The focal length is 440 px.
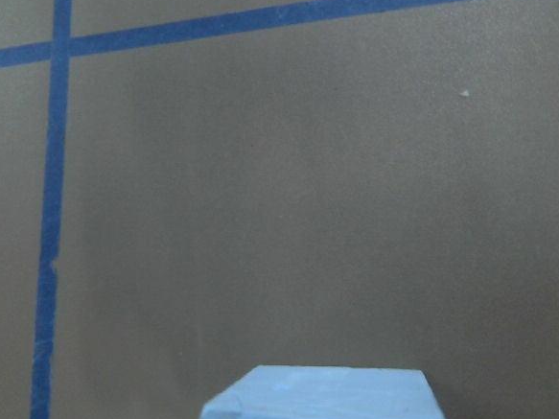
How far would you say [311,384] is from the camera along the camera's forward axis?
0.14 m

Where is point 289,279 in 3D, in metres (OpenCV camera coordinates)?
(0.004, 0.028, 0.178)

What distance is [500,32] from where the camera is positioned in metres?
0.18

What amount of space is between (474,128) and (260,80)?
90 millimetres

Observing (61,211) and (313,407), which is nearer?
(313,407)

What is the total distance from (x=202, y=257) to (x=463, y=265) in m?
0.10

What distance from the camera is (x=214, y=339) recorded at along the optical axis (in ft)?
0.59

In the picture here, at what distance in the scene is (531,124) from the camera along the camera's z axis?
0.551 feet

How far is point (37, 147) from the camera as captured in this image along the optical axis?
21.3 cm

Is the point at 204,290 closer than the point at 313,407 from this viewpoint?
No

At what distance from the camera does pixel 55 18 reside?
22.2 centimetres

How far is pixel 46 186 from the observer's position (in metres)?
0.21

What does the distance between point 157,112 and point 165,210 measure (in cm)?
4.6

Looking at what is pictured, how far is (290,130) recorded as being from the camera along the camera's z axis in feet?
0.61

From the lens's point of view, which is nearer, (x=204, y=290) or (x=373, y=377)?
(x=373, y=377)

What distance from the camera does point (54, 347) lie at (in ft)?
0.64

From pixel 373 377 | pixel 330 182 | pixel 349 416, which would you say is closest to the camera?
pixel 349 416

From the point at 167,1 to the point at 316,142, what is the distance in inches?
4.01

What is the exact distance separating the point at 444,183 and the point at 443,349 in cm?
6.2

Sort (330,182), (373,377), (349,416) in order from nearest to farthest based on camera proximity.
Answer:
(349,416) → (373,377) → (330,182)

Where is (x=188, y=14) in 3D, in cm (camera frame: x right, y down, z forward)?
(-4.2, -9.0, 20.7)

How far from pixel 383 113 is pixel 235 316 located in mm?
102

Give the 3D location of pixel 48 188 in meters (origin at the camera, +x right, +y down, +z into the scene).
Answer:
(-0.108, -0.010, 0.208)
